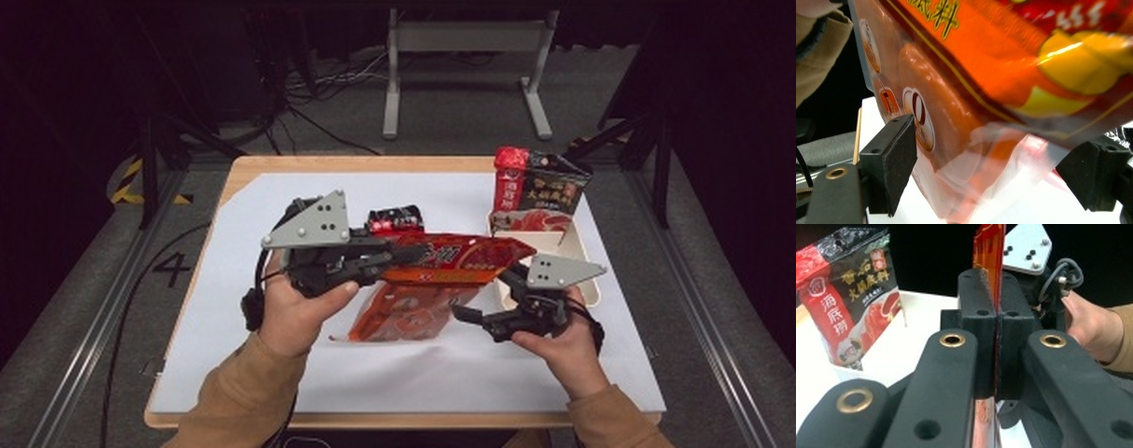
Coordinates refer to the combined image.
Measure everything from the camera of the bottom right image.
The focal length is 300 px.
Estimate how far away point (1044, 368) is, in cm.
6.8
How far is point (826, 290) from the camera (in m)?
0.367
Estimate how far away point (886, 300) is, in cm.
45.8
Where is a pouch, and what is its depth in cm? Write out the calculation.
Position in the image: (844, 294)
Endpoints: (812, 319), (892, 268)
Span in pixels = sqrt((892 - 812)^2 + (319 - 268)^2) = 95 px
Real span ≈ 13.5 cm
Depth = focal length * real span / span in pixels = 300 * 13.5 / 95 = 42.6 cm
